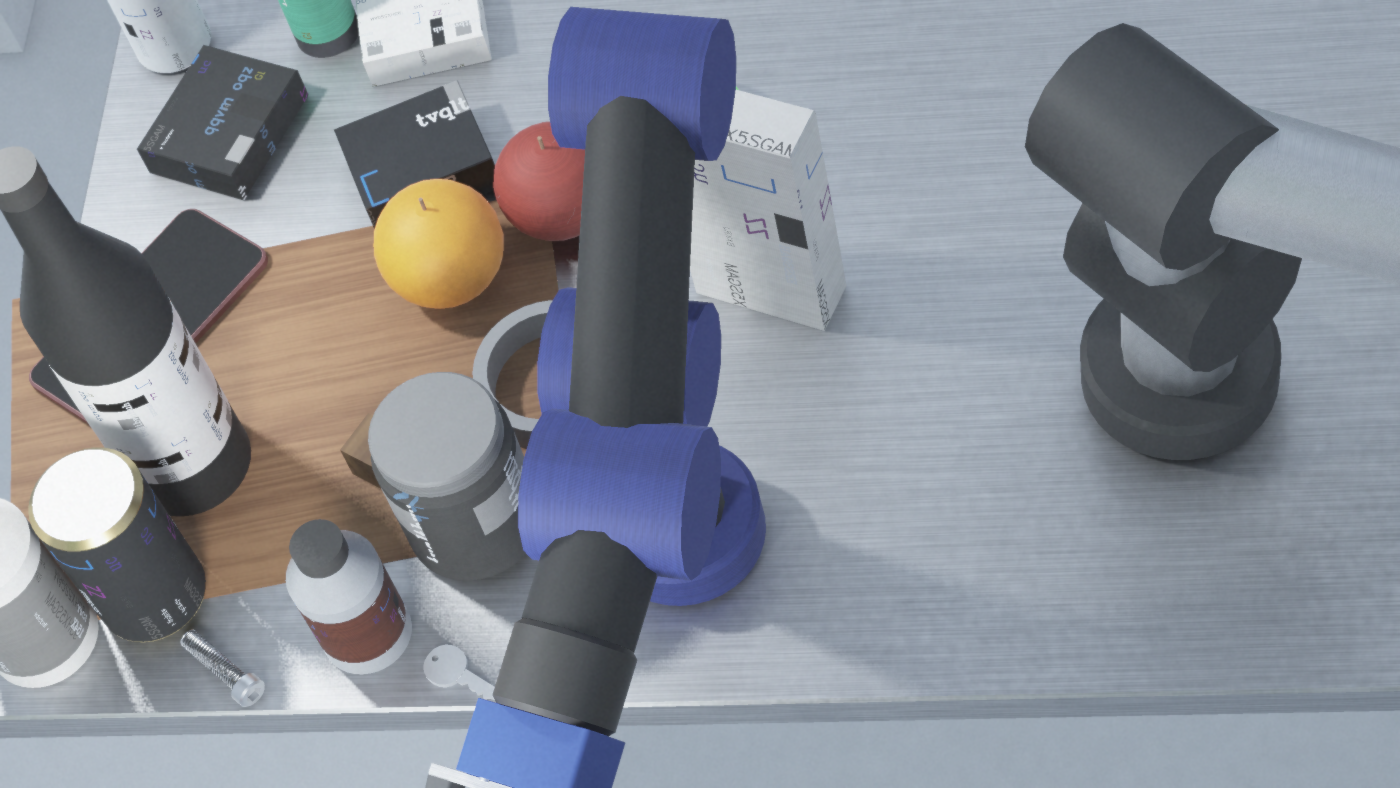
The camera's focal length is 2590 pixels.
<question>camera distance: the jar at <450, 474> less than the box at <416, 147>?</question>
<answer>Yes.</answer>
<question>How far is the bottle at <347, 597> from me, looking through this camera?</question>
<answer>1.42 metres.</answer>
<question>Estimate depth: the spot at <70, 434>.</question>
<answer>1.61 metres.</answer>
